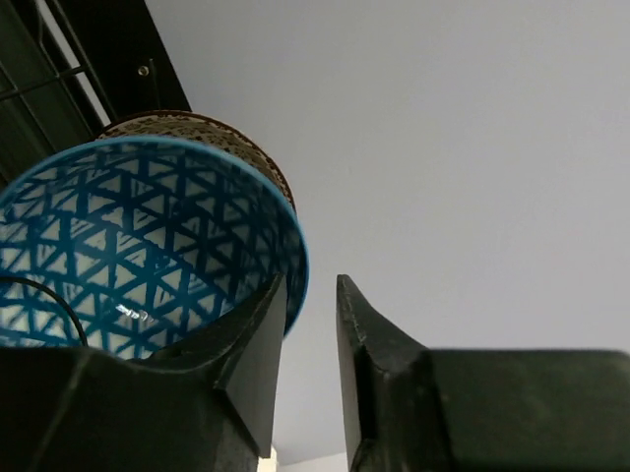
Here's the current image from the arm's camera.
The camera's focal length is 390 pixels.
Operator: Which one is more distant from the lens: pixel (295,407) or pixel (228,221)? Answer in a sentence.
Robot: Of pixel (295,407) and pixel (228,221), the camera is farther from pixel (295,407).
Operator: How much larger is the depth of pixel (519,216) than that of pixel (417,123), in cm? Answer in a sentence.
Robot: The front-to-back separation from pixel (417,123) back to pixel (519,216) is 5.1 cm.
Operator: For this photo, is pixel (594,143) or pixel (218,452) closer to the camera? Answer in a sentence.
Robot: Between pixel (594,143) and pixel (218,452), the one closer to the camera is pixel (218,452).
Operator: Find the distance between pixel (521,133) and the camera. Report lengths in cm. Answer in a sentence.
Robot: The distance between the lens and pixel (521,133) is 30.8 cm.
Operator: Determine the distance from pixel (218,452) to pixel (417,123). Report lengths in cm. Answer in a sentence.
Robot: The actual distance between pixel (218,452) and pixel (417,123) is close to 27.9 cm.
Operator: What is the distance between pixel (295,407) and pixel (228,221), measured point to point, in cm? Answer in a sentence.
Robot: The segment joining pixel (295,407) and pixel (228,221) has a length of 38.7 cm.
